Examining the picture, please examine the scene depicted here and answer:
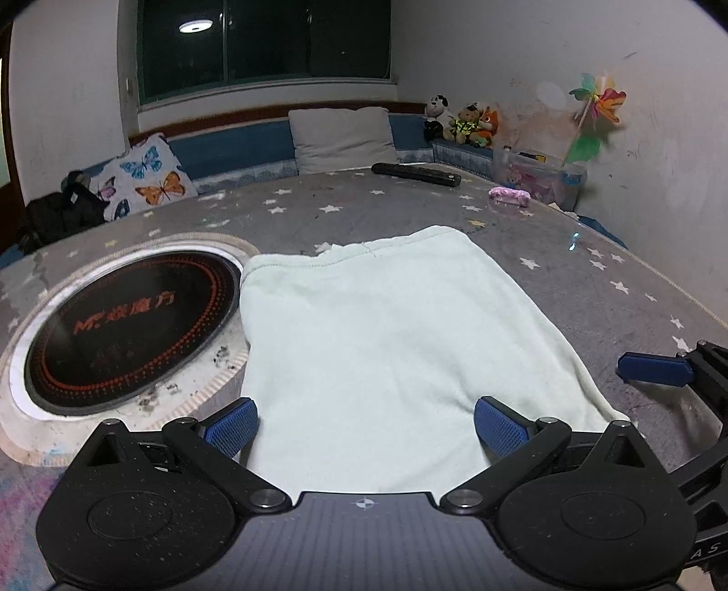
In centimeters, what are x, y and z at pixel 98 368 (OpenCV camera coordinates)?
(-20.1, 3.7, 19.3)

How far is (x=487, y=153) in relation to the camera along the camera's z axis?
157.8 cm

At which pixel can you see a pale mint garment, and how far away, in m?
(382, 336), 0.190 m

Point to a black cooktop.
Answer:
(132, 327)

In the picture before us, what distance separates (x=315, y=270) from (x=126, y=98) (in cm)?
224.4

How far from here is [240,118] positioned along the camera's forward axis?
5.522 feet

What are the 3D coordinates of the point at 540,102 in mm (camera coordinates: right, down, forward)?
(900, -1125, 1319)

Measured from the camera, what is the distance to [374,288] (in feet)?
0.706

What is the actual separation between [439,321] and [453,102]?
229.0 cm

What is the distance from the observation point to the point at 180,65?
167.5 cm

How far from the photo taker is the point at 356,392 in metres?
0.165

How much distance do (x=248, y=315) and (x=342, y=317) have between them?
0.196 ft

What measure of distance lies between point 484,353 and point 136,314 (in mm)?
274

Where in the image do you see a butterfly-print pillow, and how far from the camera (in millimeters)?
(145, 177), 1229 millimeters

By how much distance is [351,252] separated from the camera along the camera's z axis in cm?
24.7

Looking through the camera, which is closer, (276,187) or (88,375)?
(88,375)

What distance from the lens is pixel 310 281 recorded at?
22.3 cm

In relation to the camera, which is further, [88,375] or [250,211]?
[250,211]

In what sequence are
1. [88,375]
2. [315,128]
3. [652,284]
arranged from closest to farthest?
1. [88,375]
2. [652,284]
3. [315,128]

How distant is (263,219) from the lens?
39.8cm
